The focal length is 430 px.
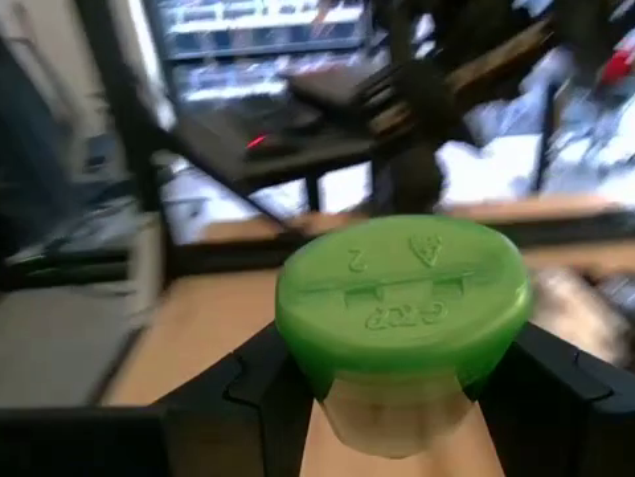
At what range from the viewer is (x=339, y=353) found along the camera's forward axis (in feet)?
0.20

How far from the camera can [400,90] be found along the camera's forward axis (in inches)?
10.49

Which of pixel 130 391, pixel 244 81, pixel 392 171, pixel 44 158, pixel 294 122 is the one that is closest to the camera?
pixel 130 391

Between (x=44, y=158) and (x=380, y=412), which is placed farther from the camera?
(x=44, y=158)

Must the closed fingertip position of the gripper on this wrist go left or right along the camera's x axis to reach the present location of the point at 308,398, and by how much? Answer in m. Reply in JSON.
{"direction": "left", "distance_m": 0.022}

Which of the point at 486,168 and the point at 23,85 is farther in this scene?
the point at 486,168

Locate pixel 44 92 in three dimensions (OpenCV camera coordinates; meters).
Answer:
(-1.660, -0.893, 2.769)

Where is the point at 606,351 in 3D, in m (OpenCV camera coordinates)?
(0.270, 0.106, 0.375)

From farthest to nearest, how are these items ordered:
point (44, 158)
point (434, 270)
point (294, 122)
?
point (44, 158), point (294, 122), point (434, 270)

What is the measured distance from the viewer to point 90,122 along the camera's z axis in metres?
3.07

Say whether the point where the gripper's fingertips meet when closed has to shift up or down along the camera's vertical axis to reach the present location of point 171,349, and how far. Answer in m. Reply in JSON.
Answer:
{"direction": "down", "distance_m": 0.113}

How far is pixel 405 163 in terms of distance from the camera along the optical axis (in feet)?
1.81

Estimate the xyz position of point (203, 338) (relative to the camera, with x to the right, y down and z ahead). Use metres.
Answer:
(-0.137, 0.121, 0.536)

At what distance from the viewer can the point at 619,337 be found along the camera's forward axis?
0.39 metres

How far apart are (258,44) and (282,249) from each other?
9.901 feet

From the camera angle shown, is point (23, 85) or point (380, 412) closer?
point (380, 412)

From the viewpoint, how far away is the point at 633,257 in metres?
0.57

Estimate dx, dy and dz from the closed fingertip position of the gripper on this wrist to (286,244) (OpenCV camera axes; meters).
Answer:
(-0.068, -0.009, 0.585)

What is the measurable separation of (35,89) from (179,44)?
104.3 centimetres

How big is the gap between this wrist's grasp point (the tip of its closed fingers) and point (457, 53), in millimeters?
218

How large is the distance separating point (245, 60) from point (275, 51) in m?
0.24

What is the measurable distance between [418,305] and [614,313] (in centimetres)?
46.3

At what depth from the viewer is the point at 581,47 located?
22.7 centimetres

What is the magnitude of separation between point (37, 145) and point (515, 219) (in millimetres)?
2719

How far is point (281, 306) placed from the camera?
69mm

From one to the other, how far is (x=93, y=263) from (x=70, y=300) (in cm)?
7.7

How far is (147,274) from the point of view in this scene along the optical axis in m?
0.60
